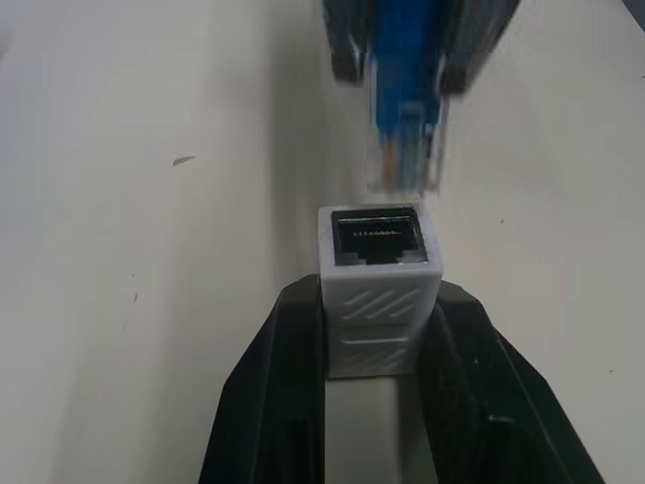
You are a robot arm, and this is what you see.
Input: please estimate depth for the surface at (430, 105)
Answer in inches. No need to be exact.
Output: Around 3 inches.
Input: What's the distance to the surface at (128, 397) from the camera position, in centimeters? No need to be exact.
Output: Looks like 9 centimeters.
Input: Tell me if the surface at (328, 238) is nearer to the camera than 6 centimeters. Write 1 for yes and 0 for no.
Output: 0
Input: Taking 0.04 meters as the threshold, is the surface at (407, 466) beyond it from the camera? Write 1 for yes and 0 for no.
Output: 1
